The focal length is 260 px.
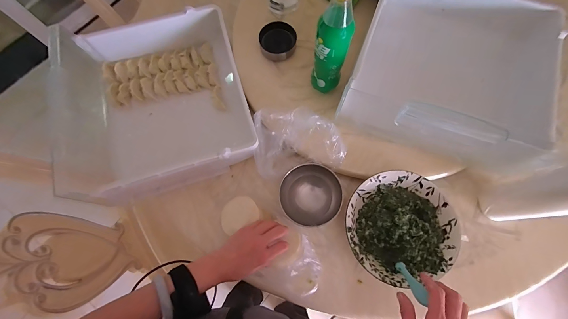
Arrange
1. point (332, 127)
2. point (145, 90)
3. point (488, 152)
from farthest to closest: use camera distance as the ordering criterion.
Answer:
1. point (145, 90)
2. point (488, 152)
3. point (332, 127)

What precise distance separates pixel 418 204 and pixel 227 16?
2.034ft

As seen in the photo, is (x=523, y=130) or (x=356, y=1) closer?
(x=523, y=130)

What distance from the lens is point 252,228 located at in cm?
45.2

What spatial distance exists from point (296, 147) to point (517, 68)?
1.593 ft

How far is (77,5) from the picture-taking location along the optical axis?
72.43 inches

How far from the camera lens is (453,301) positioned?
0.349 m

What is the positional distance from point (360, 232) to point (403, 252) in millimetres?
81

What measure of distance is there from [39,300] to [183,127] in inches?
15.92

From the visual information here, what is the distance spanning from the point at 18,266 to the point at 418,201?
0.754 m

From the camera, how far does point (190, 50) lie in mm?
648

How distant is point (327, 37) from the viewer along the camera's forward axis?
1.399 ft

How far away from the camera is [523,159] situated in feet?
1.599

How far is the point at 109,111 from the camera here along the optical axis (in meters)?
0.606

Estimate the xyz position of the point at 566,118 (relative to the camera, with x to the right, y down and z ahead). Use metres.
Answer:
(0.642, -0.094, 0.572)

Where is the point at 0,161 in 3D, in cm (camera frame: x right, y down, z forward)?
(-65.4, 0.4, 60.8)

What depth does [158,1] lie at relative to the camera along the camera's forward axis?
73.3cm

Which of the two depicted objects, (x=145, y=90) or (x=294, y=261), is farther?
(x=145, y=90)

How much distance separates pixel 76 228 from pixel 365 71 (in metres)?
0.776

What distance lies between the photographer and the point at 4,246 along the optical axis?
18.56 inches

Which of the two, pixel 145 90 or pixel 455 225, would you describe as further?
pixel 145 90

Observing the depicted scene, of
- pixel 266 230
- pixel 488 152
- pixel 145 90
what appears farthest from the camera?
pixel 145 90

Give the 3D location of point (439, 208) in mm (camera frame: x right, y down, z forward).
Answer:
(303, 96, 494)
